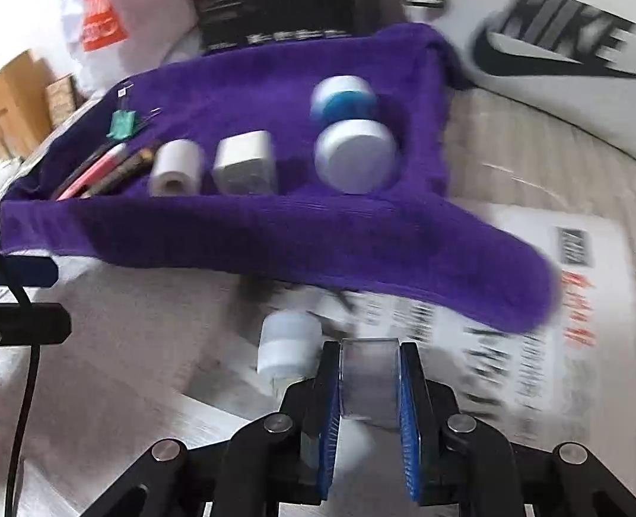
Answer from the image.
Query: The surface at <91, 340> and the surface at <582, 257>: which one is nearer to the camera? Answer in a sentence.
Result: That would be the surface at <582, 257>.
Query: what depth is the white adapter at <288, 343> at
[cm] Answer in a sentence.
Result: That's 12.0 centimeters.
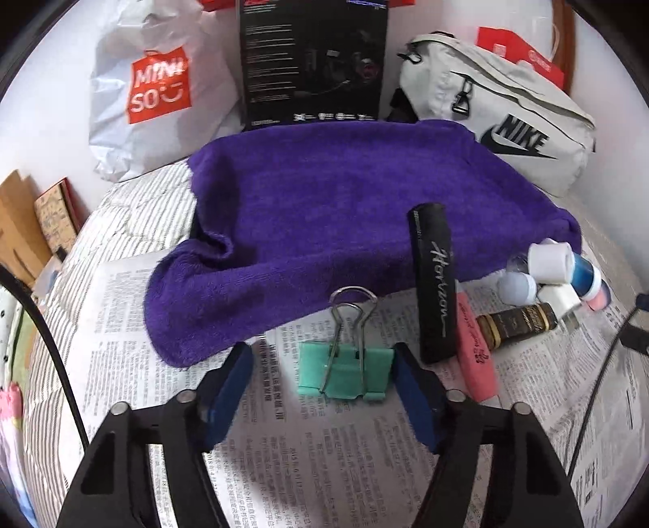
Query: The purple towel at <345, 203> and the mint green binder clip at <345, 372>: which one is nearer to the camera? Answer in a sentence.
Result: That would be the mint green binder clip.
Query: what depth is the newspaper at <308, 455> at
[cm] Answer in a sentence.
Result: That's 9.0 centimeters.
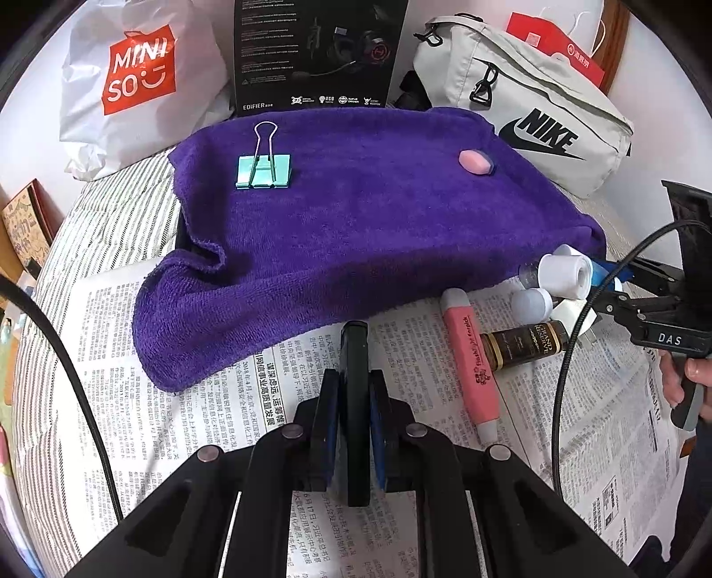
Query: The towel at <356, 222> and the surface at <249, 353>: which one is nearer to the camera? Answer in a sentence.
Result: That would be the surface at <249, 353>.
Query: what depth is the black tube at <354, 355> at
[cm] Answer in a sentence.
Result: That's 11.5 centimeters.
